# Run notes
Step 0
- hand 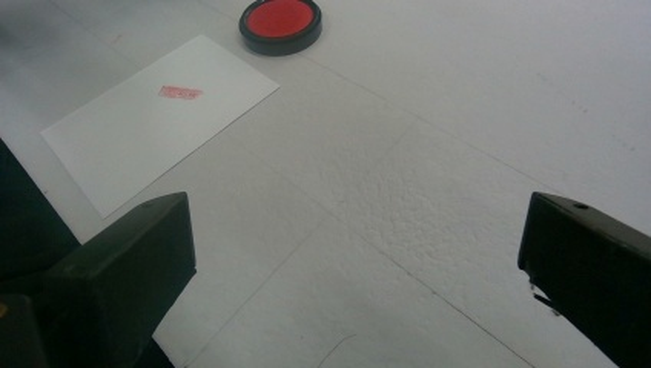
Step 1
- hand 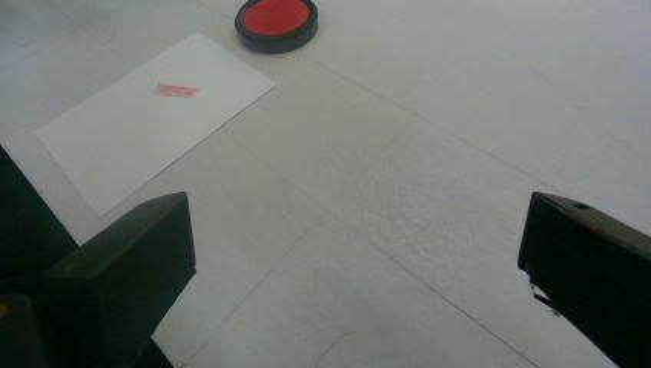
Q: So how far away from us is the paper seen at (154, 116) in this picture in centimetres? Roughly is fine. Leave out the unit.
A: 24
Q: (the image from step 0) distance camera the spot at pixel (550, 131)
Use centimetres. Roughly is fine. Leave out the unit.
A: 21
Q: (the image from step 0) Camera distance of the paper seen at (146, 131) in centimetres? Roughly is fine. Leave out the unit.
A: 24
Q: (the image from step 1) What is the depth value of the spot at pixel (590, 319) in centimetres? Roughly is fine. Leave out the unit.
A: 7
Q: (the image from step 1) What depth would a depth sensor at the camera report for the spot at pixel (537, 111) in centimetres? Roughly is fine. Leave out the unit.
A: 22
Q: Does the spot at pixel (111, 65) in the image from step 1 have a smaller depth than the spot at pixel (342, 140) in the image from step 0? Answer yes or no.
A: no
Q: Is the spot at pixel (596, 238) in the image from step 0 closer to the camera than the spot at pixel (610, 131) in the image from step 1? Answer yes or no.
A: yes
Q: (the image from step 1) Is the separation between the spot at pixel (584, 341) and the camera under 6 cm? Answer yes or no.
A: no
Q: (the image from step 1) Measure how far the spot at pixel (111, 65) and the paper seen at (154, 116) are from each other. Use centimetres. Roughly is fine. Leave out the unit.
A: 8
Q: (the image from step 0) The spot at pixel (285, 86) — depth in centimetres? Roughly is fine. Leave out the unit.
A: 25
